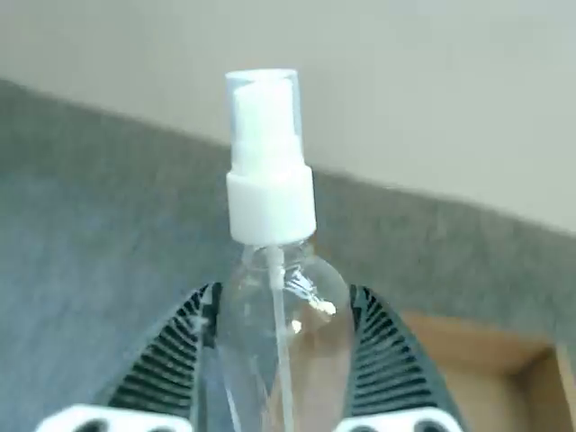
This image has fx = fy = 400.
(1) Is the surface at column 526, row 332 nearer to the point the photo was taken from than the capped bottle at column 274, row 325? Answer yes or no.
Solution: No
